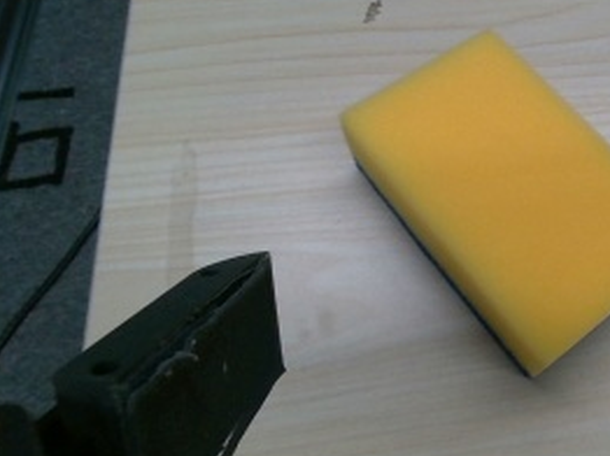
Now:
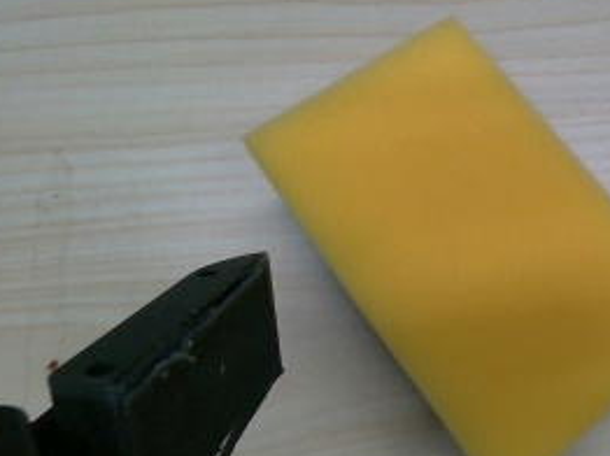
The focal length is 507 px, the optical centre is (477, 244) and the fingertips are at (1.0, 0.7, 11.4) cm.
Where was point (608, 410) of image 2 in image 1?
out of view
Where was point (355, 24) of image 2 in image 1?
[408, 45]
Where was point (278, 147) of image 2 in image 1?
[363, 119]
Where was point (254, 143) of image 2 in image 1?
[346, 116]
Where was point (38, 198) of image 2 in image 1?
[172, 176]
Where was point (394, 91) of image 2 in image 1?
[449, 80]
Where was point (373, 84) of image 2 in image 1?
[433, 75]
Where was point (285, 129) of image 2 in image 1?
[369, 106]
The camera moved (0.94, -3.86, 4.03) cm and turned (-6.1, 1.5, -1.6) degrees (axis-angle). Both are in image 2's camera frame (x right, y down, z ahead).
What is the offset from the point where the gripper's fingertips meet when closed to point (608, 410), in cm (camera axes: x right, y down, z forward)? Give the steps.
Same point in image 1: out of view, so can't triangulate
Depth by eye ≈ 12.2 cm
Right of the camera = (x - centre x) · depth / focal length = (608 - 477) · 12.2 / 507 = 3.2 cm
Down from the camera = (y - centre y) · depth / focal length = (410 - 244) · 12.2 / 507 = 4.0 cm
From the fingertips = (right, down, depth) - fingertips = (3.2, 4.0, 12.2) - (1.0, 0.7, 11.4) = (2.2, 3.3, 0.8) cm
Between the fingers? no
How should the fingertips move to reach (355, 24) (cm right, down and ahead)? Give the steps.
Same point in image 1: (408, 45)
Lens distortion: small
With the camera's turn undone = (408, 45) rotated by (6.1, -1.5, 1.6) degrees = (397, -23)
Shift in y = -23 - 24 = -47 px
Pixels from centre = -23 - 244 = -267 px
Depth = (focal length · move down - pixels from centre · move ahead) / shift = (507 · (-3.86) - (-267) · 4.03) / (-47) = (-1957.02 - (-1076.01)) / (-47) = -881.01 / (-47) = 18.7 cm
Right of the camera = (x - centre x) · depth / focal length = (355 - 477) · 18.7 / 507 = -4.5 cm
Down from the camera = (y - centre y) · depth / focal length = (24 - 244) · 18.7 / 507 = -8.1 cm
From the fingertips = (right, down, depth) - fingertips = (-4.5, -8.1, 18.7) - (1.0, 0.7, 11.4) = (-5.5, -8.8, 7.3) cm
Between the fingers? no
